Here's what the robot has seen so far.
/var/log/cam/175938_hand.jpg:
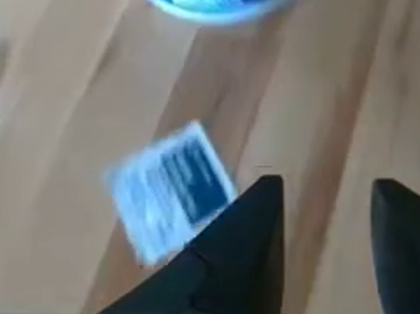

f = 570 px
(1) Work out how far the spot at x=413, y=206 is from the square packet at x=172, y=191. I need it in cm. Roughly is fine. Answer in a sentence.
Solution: Between the spot at x=413, y=206 and the square packet at x=172, y=191, the distance is 18 cm.
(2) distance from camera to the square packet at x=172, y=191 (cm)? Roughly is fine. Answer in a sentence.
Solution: The depth of the square packet at x=172, y=191 is 26 cm.
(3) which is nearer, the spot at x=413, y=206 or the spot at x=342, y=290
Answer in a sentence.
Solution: Of the spot at x=413, y=206 and the spot at x=342, y=290, the shallower in depth is the spot at x=413, y=206.
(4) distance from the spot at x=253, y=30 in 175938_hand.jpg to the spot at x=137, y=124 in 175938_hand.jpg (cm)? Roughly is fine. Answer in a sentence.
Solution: The distance from the spot at x=253, y=30 in 175938_hand.jpg to the spot at x=137, y=124 in 175938_hand.jpg is 7 cm.
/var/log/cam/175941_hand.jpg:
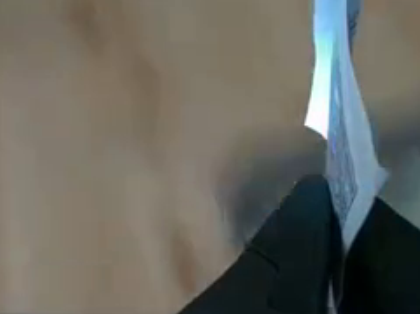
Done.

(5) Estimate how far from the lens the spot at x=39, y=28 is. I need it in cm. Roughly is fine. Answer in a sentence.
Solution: The camera sees the spot at x=39, y=28 at a depth of 39 cm.
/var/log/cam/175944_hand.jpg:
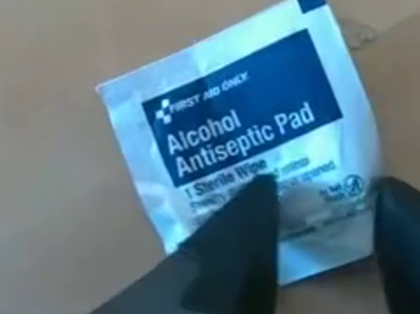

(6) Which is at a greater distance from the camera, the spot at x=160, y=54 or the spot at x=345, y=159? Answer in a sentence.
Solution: Measured from the camera, the farther of the spot at x=160, y=54 and the spot at x=345, y=159 is the spot at x=160, y=54.
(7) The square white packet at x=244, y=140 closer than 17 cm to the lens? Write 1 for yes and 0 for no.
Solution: 1
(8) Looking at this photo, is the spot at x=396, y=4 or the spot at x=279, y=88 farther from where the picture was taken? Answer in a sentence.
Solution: Checking the spot at x=396, y=4 against the spot at x=279, y=88, the farther from the camera turns out to be the spot at x=396, y=4.
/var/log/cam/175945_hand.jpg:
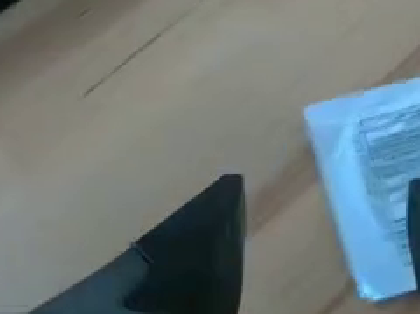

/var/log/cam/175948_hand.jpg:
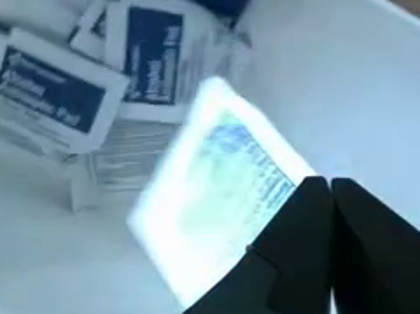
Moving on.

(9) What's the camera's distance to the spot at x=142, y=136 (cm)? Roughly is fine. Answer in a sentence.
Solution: The distance from the camera to the spot at x=142, y=136 is 23 cm.
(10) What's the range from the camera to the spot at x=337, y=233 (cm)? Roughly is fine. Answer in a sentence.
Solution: Measured from the camera, the spot at x=337, y=233 is 9 cm away.
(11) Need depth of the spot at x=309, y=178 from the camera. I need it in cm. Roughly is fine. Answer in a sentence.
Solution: From where the picture was taken, the spot at x=309, y=178 is about 10 cm away.
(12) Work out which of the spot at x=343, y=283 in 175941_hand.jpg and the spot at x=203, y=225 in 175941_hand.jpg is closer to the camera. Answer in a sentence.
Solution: When the spot at x=343, y=283 in 175941_hand.jpg and the spot at x=203, y=225 in 175941_hand.jpg are compared by distance to the camera, the closer is the spot at x=343, y=283 in 175941_hand.jpg.
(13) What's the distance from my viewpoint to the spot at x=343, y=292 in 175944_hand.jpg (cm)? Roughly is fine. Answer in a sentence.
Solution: The z-distance from the camera to the spot at x=343, y=292 in 175944_hand.jpg is 13 cm.
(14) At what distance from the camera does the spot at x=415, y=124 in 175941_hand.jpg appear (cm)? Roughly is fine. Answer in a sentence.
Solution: The camera is separated from the spot at x=415, y=124 in 175941_hand.jpg by 36 cm.
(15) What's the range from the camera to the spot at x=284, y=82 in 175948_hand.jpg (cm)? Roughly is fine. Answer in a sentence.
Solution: Judging by eye, the spot at x=284, y=82 in 175948_hand.jpg is 23 cm from the camera.
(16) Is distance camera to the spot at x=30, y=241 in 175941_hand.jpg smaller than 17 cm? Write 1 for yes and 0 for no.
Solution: 0
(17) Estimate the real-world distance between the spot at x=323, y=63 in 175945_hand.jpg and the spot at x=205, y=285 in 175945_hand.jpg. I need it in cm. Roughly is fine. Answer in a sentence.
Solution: distance from the spot at x=323, y=63 in 175945_hand.jpg to the spot at x=205, y=285 in 175945_hand.jpg is roughly 10 cm
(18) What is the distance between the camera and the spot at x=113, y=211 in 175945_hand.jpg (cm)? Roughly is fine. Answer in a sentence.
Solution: Measured from the camera, the spot at x=113, y=211 in 175945_hand.jpg is 16 cm away.
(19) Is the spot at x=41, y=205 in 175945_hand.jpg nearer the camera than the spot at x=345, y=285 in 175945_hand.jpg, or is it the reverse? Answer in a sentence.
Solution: Depth-wise, of the spot at x=41, y=205 in 175945_hand.jpg and the spot at x=345, y=285 in 175945_hand.jpg, the nearer is the spot at x=345, y=285 in 175945_hand.jpg.
